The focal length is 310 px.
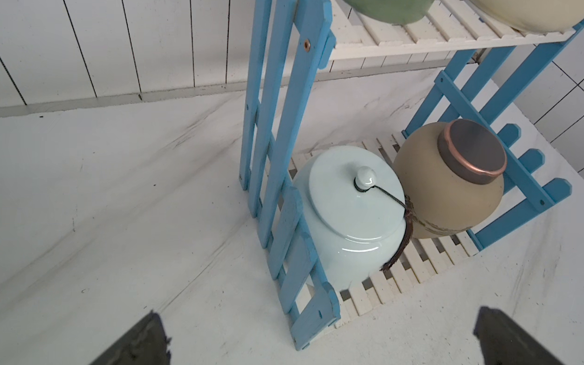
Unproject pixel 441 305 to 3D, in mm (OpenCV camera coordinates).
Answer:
(191, 144, 405)

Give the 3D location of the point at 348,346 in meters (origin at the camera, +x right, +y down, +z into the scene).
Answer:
(0.063, 0.164, 0.358)

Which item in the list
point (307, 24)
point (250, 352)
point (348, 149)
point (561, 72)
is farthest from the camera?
point (561, 72)

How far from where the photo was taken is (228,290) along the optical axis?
360 mm

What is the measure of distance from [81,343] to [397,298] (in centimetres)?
33.0

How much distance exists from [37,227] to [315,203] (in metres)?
0.292

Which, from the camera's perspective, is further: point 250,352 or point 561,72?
point 561,72

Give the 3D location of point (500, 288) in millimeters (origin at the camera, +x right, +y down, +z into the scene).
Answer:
(292, 137, 434)

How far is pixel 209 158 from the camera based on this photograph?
16.91 inches

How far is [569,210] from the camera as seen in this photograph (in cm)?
54.2

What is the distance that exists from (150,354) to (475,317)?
430 millimetres

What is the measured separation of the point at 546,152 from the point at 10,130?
89.4cm

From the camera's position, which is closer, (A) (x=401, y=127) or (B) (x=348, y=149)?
(B) (x=348, y=149)

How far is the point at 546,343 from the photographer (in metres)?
0.409

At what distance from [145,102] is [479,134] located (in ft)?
1.421

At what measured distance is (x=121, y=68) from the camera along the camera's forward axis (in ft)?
1.425

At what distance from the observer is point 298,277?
275mm

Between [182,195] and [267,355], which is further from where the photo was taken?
[182,195]

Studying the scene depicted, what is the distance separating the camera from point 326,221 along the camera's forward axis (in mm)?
270

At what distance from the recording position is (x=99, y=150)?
402mm

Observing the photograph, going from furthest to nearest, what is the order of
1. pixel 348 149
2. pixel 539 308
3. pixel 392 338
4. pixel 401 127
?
pixel 401 127, pixel 539 308, pixel 392 338, pixel 348 149

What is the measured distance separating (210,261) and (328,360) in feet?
0.523

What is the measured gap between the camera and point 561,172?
0.592 metres
